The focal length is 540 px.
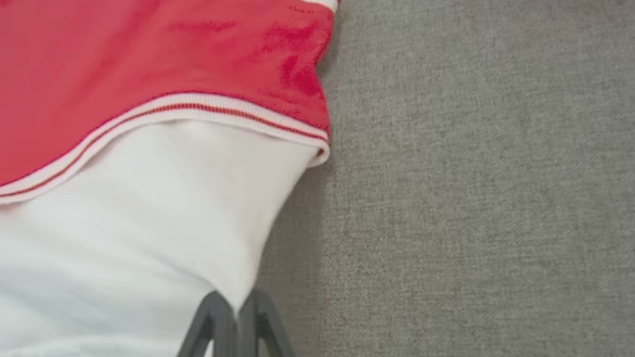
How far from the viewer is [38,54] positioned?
0.266 m

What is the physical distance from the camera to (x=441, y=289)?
14.8 cm

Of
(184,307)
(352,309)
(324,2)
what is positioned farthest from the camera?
(324,2)

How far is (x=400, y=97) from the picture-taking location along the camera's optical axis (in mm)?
191

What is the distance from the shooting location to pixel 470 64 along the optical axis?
0.192 metres

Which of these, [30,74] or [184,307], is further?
[30,74]

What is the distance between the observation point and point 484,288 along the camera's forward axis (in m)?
0.145

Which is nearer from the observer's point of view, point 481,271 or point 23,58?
point 481,271

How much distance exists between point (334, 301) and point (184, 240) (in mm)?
48

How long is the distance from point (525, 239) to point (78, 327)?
12.7cm

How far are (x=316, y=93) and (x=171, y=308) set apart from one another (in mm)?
93

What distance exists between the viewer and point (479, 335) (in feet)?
0.456

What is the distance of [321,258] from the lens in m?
0.161

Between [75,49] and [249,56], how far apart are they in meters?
0.109

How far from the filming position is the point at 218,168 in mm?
149

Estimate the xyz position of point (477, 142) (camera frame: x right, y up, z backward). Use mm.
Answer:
(49, 10, -172)

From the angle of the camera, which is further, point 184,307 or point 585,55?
point 585,55

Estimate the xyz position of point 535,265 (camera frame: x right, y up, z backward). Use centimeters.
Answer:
(5.7, -2.3, -14.6)

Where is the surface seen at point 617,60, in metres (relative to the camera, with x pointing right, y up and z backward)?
(0.091, 0.035, -0.179)

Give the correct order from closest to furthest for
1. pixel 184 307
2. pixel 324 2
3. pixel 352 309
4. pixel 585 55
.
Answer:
pixel 184 307 < pixel 352 309 < pixel 585 55 < pixel 324 2

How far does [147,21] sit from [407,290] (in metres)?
0.172

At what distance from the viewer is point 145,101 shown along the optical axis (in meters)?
0.167

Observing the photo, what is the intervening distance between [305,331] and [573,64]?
0.390ft
